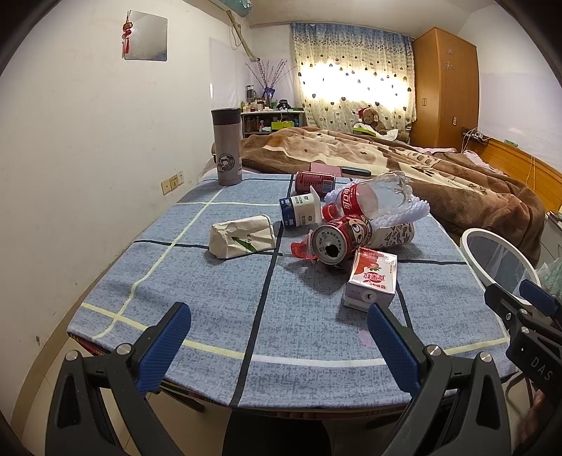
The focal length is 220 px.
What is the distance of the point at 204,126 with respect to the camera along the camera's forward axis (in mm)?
1566

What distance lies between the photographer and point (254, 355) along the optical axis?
171mm

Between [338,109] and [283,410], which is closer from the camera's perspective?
[283,410]

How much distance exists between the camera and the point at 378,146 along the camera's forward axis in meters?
1.262

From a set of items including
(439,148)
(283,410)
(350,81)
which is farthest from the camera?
(350,81)

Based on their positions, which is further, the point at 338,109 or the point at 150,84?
the point at 338,109

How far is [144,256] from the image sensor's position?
285 mm

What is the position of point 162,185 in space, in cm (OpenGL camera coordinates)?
(-77.2, 37.8, -126.1)

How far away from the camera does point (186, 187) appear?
4.940 feet

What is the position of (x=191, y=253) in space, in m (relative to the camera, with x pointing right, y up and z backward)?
(-0.125, -0.016, -0.295)

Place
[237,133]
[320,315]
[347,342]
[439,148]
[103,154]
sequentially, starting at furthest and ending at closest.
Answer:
[439,148]
[103,154]
[237,133]
[320,315]
[347,342]

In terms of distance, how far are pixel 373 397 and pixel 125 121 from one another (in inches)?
55.11

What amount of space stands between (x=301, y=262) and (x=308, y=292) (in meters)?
0.050

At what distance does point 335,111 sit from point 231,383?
9.243ft

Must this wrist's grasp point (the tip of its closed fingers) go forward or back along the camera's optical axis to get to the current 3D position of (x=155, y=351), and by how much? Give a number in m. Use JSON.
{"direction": "back", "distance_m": 0.064}

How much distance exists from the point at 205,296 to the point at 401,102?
2.888 metres

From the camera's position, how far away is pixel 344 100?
2142 millimetres

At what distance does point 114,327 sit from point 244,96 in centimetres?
268.5

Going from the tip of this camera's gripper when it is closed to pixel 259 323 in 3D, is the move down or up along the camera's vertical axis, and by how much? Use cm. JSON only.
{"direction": "down", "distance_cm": 4.5}

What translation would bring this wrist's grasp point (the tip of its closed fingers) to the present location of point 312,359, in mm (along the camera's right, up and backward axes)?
(30, -68, -37)

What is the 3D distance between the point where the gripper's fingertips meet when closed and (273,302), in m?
0.098

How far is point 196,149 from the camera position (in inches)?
60.20

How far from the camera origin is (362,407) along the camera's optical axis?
0.403 ft

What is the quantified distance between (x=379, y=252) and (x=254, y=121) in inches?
99.95

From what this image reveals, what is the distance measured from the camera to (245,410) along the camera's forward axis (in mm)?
131

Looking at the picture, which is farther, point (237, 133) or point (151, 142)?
point (151, 142)

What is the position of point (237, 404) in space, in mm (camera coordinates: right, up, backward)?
(-32, -127, -132)
